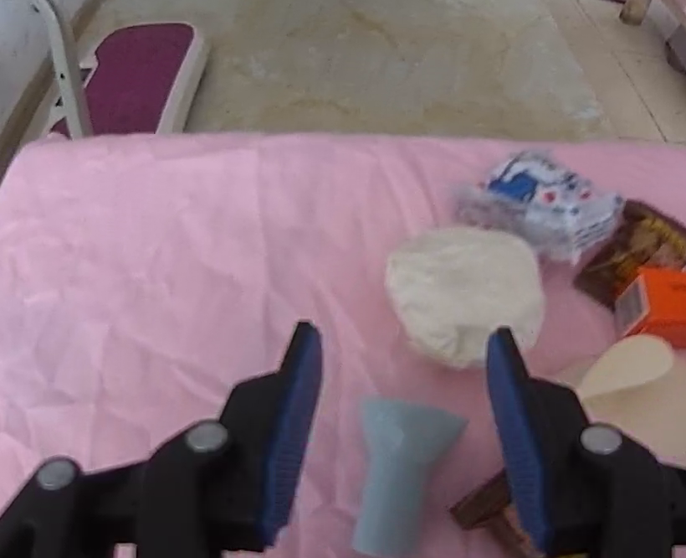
Query: is pixel (668, 477) further away than 100 millimeters from cam
Return a boolean.
Result: False
Query: Which one is more distant from the lens: pixel (28, 126) or pixel (166, 414)?
Result: Pixel (28, 126)
Query: depth of pixel (158, 190)
Result: Approx. 213 millimeters
Query: What's the camera's distance to pixel (338, 472)?
Result: Approx. 159 millimeters
Query: Give me the depth of pixel (510, 11).
Result: Approx. 1687 millimeters
Query: What's the range from the camera to pixel (650, 48)?
Result: Approx. 1623 millimeters
Query: What distance separates pixel (338, 472) from pixel (668, 477)?
Result: Approx. 109 millimeters
Query: How far is pixel (510, 11) from pixel (166, 414)?
Result: Approx. 1972 millimeters
